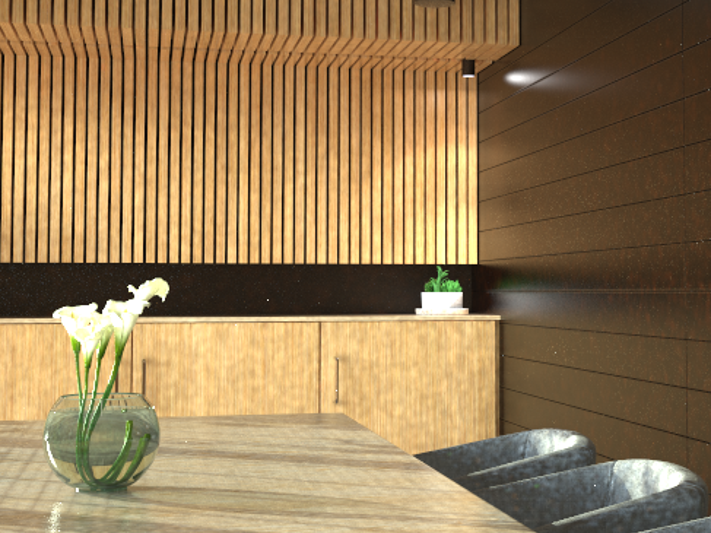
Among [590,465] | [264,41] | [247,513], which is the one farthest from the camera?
[264,41]

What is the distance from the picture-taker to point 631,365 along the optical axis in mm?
6462

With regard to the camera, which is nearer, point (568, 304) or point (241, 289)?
point (568, 304)

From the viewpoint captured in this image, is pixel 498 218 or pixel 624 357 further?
pixel 498 218

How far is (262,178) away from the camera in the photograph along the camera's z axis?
933cm

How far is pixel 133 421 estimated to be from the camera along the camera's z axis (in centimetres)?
333

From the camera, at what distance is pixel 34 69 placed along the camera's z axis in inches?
358

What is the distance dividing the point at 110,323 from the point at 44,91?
19.6ft

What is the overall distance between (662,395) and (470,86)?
404 cm

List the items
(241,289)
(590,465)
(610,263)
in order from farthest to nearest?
(241,289), (610,263), (590,465)

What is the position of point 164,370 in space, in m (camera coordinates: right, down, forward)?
(-1.24, 0.67, 8.59)

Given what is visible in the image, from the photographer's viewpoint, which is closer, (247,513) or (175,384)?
(247,513)

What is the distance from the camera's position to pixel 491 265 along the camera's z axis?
30.1 ft

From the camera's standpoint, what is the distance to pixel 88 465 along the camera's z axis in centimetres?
330

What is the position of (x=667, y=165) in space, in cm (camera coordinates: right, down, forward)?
(147, -47, 599)

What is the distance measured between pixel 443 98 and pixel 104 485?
657 cm

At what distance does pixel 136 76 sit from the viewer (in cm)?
919

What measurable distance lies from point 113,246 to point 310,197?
1411 millimetres

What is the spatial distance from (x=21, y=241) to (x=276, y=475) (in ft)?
19.1

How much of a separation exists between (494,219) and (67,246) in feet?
9.69

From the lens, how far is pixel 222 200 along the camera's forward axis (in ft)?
30.4

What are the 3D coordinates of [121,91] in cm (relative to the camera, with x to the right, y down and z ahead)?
(-166, -125, 937)

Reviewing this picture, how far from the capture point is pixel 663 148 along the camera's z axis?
6039 mm
